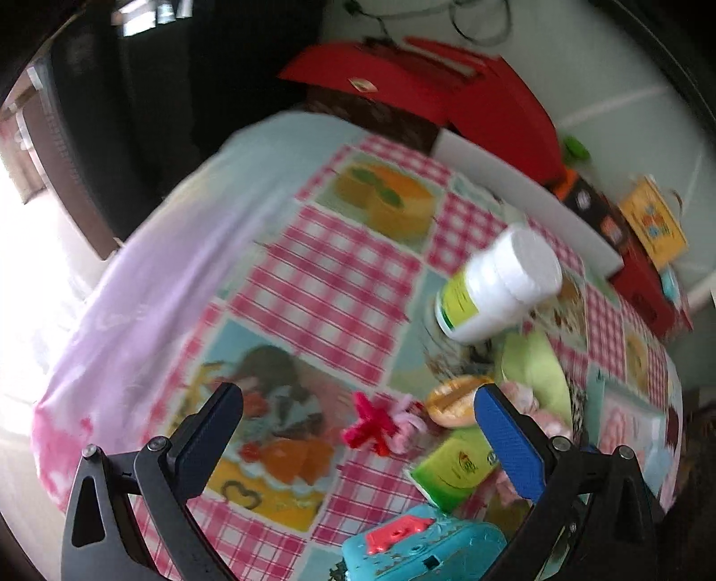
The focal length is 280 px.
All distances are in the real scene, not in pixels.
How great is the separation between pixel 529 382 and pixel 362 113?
541 mm

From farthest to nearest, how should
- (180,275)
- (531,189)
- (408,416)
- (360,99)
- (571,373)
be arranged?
(360,99)
(531,189)
(571,373)
(180,275)
(408,416)

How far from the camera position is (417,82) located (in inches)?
13.34

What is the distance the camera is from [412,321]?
22.0 centimetres

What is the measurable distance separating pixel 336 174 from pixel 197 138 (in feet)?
1.47

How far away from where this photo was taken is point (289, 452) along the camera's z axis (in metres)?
0.16

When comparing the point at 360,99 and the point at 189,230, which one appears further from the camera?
the point at 360,99

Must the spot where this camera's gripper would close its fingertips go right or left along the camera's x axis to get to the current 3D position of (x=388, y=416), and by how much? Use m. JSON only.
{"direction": "right", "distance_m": 0.020}

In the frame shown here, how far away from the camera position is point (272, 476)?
0.15 m

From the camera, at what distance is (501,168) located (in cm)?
33.3

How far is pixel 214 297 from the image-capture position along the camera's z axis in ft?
0.61

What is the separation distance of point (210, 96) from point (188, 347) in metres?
0.48

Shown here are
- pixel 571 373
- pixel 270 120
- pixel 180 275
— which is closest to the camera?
pixel 180 275

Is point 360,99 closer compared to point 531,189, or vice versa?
point 531,189

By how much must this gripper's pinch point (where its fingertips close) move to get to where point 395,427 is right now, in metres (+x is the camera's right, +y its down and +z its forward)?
(0.025, 0.041, 0.031)

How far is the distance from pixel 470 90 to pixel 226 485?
505 mm

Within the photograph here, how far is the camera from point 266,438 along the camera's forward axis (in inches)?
6.21

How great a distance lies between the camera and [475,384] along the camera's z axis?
175 mm

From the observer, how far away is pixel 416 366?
205 mm

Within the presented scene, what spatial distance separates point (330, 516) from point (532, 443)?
0.15 metres

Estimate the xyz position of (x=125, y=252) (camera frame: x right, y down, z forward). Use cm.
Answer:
(-21.5, -5.1, 18.4)

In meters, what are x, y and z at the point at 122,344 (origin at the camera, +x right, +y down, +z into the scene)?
(-0.181, 0.029, 0.154)

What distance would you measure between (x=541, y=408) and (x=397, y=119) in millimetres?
529

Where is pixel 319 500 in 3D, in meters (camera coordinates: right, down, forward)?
(-0.025, 0.128, 0.149)

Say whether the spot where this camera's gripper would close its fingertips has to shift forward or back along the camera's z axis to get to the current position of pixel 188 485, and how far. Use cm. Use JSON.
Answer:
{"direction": "back", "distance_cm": 7.4}

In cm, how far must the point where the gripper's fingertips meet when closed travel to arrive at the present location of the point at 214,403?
6.8

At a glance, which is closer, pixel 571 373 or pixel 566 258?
pixel 571 373
